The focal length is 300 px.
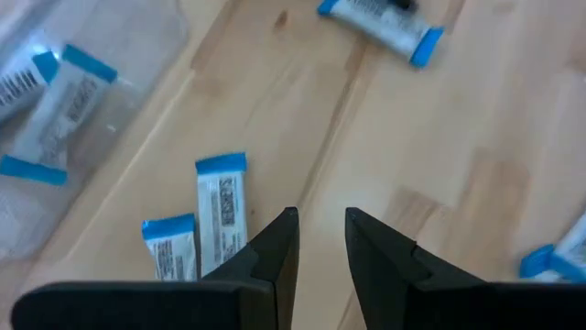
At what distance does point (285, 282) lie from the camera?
7.0 cm

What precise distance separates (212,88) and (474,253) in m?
0.219

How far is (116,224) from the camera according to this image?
202mm

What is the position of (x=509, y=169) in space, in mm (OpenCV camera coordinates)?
(153, 1, 211)

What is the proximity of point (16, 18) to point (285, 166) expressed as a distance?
0.244 meters

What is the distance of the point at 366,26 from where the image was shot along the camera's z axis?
8.68 inches

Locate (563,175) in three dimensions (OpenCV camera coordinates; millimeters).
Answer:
(192, 6, 210)

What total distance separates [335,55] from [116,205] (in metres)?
0.193

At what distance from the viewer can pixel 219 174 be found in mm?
199

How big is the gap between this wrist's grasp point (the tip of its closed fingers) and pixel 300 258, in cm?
9.8

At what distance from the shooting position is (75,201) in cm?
20.5

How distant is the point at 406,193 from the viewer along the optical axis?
20.7 centimetres

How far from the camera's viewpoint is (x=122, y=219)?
0.203 m

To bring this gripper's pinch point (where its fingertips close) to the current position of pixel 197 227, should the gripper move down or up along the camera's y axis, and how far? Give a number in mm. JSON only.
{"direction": "down", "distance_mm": 21}

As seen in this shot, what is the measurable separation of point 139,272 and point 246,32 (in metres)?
0.191

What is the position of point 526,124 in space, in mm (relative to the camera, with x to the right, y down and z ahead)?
(172, -32, 218)

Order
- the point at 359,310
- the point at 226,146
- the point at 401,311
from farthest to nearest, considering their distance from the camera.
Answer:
the point at 226,146 > the point at 359,310 > the point at 401,311

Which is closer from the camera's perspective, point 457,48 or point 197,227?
point 197,227

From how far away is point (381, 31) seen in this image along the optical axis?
0.220 metres

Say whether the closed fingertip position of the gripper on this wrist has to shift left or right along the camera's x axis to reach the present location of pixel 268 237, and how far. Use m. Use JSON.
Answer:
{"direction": "left", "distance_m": 0.017}

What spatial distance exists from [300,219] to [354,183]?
45 mm

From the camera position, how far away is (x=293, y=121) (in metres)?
0.217

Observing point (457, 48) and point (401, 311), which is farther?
point (457, 48)

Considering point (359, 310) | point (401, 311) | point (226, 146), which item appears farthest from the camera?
point (226, 146)

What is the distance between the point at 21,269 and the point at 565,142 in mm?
390

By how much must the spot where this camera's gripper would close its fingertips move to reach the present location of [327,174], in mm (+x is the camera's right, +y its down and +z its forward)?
(12, -14, 100)

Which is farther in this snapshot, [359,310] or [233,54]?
[233,54]
